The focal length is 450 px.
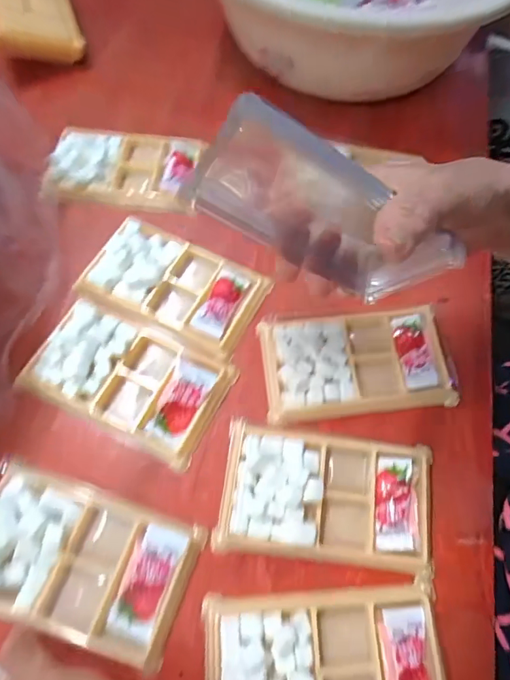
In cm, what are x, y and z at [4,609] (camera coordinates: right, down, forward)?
(-14.3, 15.4, 27.3)

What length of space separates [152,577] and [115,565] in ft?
0.094

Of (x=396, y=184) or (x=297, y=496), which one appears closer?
(x=396, y=184)

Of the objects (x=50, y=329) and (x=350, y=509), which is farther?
(x=50, y=329)

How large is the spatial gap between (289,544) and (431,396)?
14.3 cm

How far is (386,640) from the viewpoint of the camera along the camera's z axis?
0.854 ft

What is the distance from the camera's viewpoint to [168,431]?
314 millimetres

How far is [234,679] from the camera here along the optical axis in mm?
255

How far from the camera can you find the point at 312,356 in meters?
0.327

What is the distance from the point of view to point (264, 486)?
0.967ft

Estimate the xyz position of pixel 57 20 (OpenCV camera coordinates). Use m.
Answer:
(-0.204, -0.333, 0.476)

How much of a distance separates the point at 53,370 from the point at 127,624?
16.8 cm

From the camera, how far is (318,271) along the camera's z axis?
28.6cm

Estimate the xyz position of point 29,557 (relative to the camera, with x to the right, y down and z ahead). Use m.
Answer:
(-0.132, 0.127, 0.278)

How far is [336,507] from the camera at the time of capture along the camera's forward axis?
11.67 inches

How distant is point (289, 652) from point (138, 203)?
35.0 cm

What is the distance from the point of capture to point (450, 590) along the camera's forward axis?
0.283 metres

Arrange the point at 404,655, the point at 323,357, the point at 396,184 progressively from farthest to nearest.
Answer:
1. the point at 323,357
2. the point at 404,655
3. the point at 396,184

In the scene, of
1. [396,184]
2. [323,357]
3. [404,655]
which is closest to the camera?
[396,184]

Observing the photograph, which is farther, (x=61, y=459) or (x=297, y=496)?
(x=61, y=459)

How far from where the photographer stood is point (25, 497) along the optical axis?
0.955 feet

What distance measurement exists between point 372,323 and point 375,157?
172mm

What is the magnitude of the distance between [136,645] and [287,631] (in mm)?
85
